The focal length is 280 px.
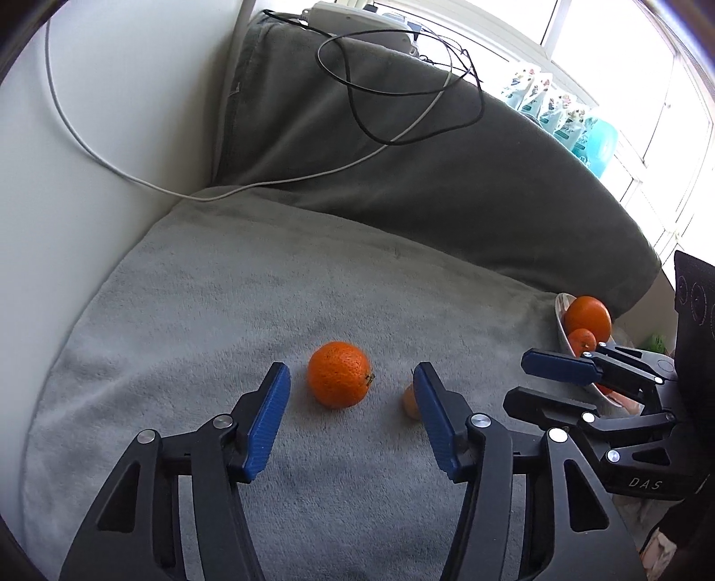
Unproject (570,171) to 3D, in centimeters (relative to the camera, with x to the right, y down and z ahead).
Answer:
(28.0, -16.1, 24.1)

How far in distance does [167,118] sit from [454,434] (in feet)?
0.917

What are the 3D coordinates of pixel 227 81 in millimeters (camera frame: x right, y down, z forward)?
(-127, -220, 194)

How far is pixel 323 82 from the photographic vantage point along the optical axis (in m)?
0.206

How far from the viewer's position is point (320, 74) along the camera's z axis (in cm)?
20.0

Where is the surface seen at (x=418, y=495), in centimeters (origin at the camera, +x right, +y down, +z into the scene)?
(3.7, 11.1, 12.1)

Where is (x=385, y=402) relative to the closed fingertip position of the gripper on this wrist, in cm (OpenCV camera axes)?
(2.1, 3.0, 3.0)

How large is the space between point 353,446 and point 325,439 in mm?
16

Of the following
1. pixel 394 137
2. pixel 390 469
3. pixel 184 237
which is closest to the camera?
pixel 390 469

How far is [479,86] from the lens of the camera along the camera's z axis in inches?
8.08

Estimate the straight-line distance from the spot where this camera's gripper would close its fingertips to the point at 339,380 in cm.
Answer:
0.9

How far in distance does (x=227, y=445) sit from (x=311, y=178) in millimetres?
289

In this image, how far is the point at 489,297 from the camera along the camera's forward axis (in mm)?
274

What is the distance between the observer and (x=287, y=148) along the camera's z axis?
0.861 ft

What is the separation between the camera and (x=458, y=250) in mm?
339

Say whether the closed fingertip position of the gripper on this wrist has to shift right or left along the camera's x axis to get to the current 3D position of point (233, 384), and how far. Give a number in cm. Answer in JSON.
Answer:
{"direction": "left", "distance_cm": 6.6}

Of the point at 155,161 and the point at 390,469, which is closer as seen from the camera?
the point at 390,469

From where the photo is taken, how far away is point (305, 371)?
0.158 metres

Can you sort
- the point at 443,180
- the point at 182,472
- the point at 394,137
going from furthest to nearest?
the point at 443,180, the point at 394,137, the point at 182,472

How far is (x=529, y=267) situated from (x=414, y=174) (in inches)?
9.00

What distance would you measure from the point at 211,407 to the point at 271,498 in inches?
2.22

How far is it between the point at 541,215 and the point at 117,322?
1.482 feet

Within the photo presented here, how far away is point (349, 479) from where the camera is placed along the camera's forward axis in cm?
12.0

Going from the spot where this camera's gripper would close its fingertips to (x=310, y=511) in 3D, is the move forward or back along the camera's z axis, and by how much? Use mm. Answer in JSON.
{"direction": "back", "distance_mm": 28}

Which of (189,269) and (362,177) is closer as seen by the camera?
(189,269)

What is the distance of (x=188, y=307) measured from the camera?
0.158m

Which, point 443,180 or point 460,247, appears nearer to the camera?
point 443,180
